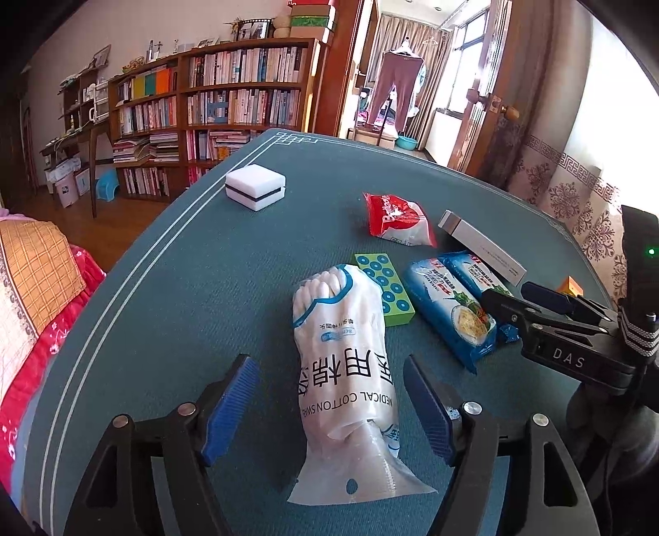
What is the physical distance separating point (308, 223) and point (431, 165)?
0.353 m

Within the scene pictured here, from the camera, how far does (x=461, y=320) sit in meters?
0.161

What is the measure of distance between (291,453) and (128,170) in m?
2.276

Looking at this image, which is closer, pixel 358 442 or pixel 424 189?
pixel 358 442

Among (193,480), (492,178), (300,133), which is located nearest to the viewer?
(193,480)

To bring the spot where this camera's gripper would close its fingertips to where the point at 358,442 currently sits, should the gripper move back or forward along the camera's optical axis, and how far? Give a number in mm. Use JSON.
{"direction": "back", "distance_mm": 51}

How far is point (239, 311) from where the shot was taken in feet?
0.544

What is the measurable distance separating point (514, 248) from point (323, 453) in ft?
1.167

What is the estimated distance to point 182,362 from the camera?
13.4 centimetres

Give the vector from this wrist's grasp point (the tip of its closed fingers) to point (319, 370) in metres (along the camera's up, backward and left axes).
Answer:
(0.001, 0.027, 0.005)

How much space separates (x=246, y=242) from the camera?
212 millimetres

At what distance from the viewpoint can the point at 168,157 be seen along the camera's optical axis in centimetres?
129.3

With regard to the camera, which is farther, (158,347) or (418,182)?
(418,182)

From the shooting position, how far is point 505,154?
0.742 metres

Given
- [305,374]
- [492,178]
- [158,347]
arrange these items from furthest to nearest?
[492,178] > [158,347] > [305,374]

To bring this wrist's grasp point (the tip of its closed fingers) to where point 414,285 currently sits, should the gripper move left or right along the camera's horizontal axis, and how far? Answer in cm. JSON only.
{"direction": "right", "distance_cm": 6.2}

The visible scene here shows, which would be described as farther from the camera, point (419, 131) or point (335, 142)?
point (419, 131)

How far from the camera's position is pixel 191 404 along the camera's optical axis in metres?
0.071

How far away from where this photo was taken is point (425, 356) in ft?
0.539

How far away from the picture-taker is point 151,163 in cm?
129.4

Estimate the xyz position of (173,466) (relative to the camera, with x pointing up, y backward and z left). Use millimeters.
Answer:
(-46, -44, 41)

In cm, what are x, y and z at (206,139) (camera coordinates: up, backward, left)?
(92.8, -122.5, 77.2)

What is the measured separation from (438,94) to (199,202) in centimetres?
456.9

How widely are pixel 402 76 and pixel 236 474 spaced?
285.1cm

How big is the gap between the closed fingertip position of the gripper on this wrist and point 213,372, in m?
0.072

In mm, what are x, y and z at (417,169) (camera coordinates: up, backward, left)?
(217, -403, -155)

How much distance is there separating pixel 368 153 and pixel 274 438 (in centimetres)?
45.2
